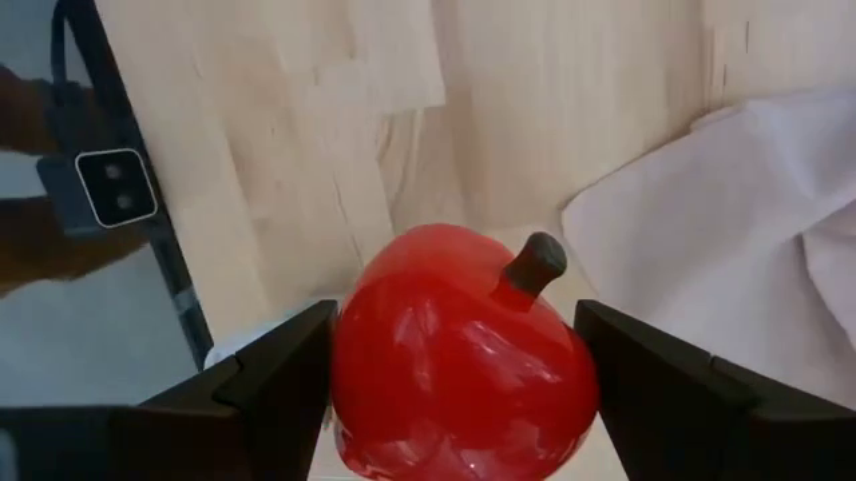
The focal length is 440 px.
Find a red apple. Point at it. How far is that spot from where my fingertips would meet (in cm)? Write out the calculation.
Where the fingertips would meet: at (467, 317), depth ≈ 10.9 cm
Red apple: at (460, 354), depth ≈ 7.4 cm
Forward = object depth - fingertip depth = 7.4 - 10.9 = -3.5 cm
Right of the fingertips ≈ -0.5 cm
Down from the fingertips ≈ 0.0 cm
Distance = sqrt(forward^2 + right^2 + down^2) = sqrt((-3.5)^2 + (-0.5)^2 + 0.0^2) = 3.5 cm
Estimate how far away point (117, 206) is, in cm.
25.0
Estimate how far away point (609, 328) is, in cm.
9.1
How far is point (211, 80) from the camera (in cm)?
25.9
